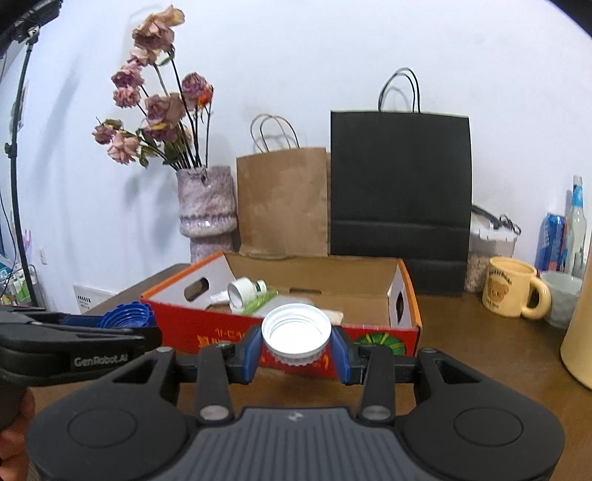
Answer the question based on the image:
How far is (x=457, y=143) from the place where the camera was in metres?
0.374

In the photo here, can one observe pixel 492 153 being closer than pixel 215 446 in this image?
No

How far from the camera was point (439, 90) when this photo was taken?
437mm

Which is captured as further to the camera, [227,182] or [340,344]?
[227,182]

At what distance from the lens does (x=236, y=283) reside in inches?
15.79

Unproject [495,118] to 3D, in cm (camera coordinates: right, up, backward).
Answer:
(43.4, 32.5, -41.6)

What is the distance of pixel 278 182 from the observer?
0.538 meters

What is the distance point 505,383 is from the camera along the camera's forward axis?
0.725ft

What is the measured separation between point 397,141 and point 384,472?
0.474 m

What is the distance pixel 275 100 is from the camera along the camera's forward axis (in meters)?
0.540

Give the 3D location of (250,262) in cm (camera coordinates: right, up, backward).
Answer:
(-8.7, 0.8, -50.9)

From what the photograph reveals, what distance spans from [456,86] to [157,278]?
0.812m

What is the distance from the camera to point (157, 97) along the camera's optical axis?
38.7 centimetres

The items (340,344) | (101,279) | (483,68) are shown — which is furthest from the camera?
(101,279)

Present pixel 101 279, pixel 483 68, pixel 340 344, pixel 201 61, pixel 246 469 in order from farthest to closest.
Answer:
pixel 101 279 → pixel 201 61 → pixel 483 68 → pixel 340 344 → pixel 246 469

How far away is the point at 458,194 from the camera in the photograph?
39.9 cm

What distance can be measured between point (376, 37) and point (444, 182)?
1.217ft

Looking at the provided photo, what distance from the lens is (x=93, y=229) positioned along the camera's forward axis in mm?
832

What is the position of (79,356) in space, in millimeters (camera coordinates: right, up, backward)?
(-93, -38, -86)

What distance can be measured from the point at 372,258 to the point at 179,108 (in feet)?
1.458

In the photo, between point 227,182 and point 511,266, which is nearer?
point 511,266

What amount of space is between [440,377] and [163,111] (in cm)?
53.8

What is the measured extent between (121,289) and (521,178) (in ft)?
4.146
